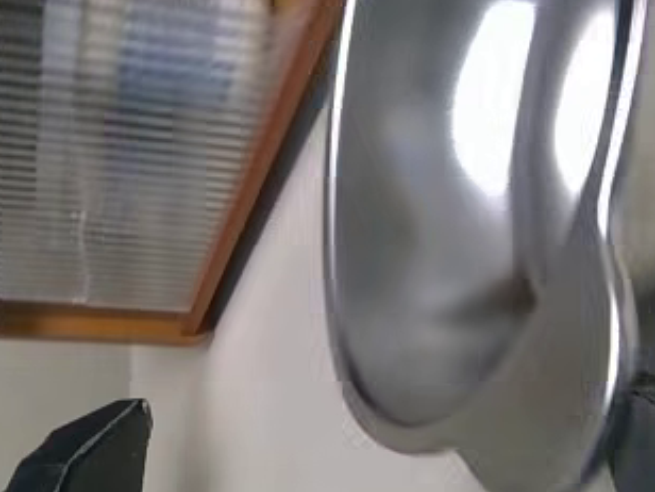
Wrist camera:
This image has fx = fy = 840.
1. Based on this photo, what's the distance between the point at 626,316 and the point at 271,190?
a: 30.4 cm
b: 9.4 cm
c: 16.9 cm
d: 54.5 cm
a
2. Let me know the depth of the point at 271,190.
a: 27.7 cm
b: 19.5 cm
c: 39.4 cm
c
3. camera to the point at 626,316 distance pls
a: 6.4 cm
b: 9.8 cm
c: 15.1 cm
b
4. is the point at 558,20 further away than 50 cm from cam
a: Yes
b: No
b
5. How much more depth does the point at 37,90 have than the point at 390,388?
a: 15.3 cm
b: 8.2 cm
a
